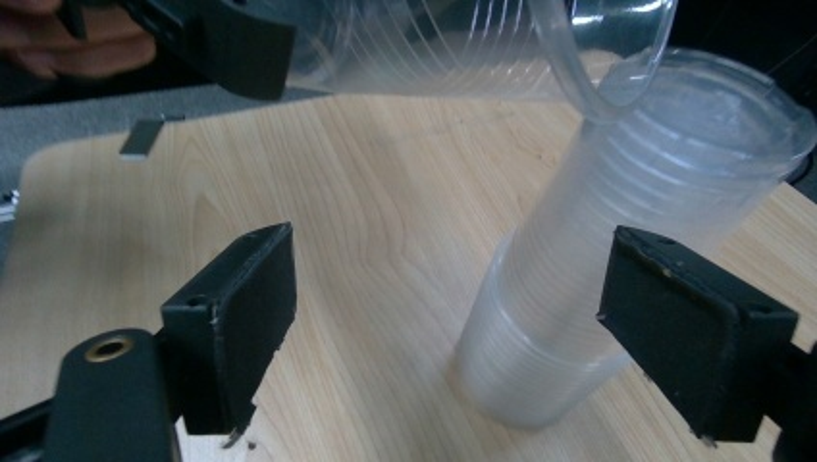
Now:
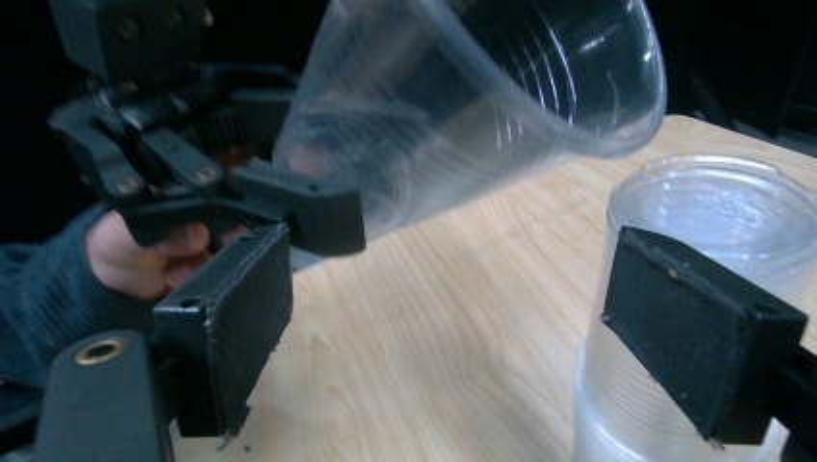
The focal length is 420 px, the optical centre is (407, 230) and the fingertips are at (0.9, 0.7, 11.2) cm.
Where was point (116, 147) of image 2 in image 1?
out of view
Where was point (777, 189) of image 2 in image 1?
[767, 103]
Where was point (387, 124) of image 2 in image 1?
out of view
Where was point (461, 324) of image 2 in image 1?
[368, 209]
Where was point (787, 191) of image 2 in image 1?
[775, 106]
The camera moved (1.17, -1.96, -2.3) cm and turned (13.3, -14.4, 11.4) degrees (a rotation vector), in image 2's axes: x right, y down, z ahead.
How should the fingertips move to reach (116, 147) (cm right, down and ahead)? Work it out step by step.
Match in image 1: out of view, so can't triangulate
Estimated depth ≈ 13.9 cm
Right of the camera = (x - centre x) × depth / focal length = (116 - 407) × 13.9 / 420 = -9.6 cm
Down from the camera = (y - centre y) × depth / focal length = (147 - 230) × 13.9 / 420 = -2.7 cm
From the fingertips = (right, down, depth) - fingertips = (-9.6, -2.7, 13.9) - (0.9, 0.7, 11.2) = (-10.5, -3.4, 2.7) cm
If I closed now, would that point be between the fingertips? no
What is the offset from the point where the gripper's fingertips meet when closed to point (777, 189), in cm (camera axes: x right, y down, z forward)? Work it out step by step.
Match in image 1: (767, 103)
Lens distortion: small
With the camera's turn undone = (767, 103) rotated by (-13.3, 14.4, -11.4) degrees = (930, 89)
Disparity in x = 930 - 777 = 153 px
Pixels from centre = 930 - 407 = 523 px
Depth = (focal length × move right - pixels from centre × move ahead) / disparity = (420 × 1.17 - 523 × (-2.3)) / 153 = (491.4 - (-1202.9)) / 153 = 1694.3 / 153 = 11.1 cm
Right of the camera = (x - centre x) × depth / focal length = (777 - 407) × 11.1 / 420 = 9.8 cm
Down from the camera = (y - centre y) × depth / focal length = (189 - 230) × 11.1 / 420 = -1.1 cm
From the fingertips = (right, down, depth) - fingertips = (9.8, -1.1, 11.1) - (0.9, 0.7, 11.2) = (8.9, -1.8, -0.1) cm
If I closed now, would that point be between the fingertips? no
